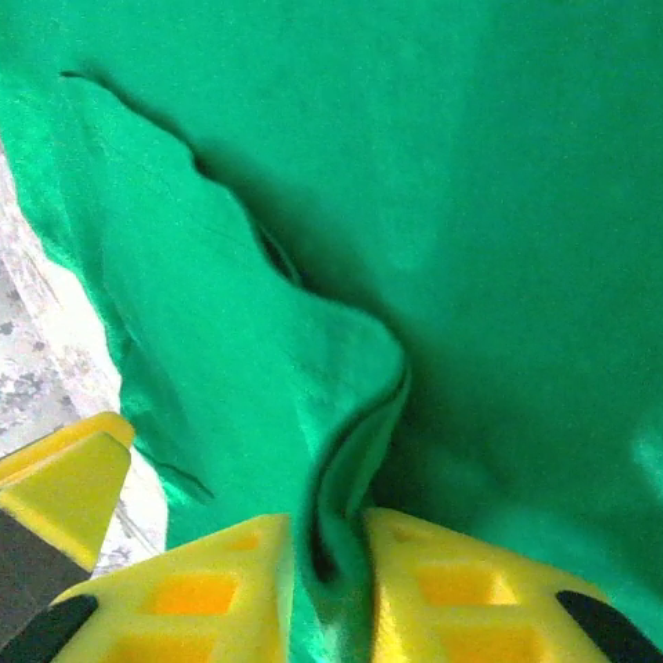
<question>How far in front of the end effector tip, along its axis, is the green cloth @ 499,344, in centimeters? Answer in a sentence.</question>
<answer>The gripper's remaining advance to be level with the green cloth @ 499,344 is 0.7 centimeters.</answer>
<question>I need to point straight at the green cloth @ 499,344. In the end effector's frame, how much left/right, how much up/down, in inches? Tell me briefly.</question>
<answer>Move the gripper 1.1 inches right and 1.3 inches up.</answer>
